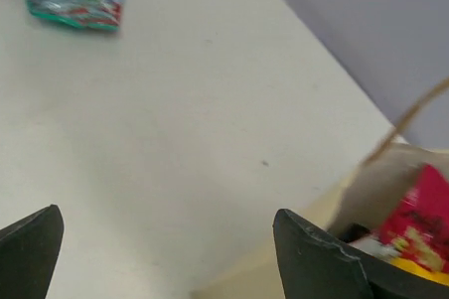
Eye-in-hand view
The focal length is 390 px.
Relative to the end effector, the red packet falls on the right.
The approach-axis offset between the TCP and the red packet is 0.059 m.
